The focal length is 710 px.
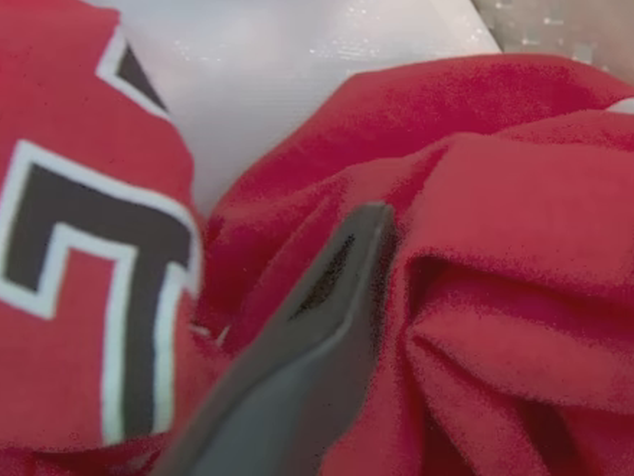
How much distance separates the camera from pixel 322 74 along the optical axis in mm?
202

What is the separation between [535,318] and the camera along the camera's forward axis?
110 mm

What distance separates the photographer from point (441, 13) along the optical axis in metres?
0.198

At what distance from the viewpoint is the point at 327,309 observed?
9.0 centimetres

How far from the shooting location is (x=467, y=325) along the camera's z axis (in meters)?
0.112

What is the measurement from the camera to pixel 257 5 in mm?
202

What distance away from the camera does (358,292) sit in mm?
92

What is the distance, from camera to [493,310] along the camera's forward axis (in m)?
0.112
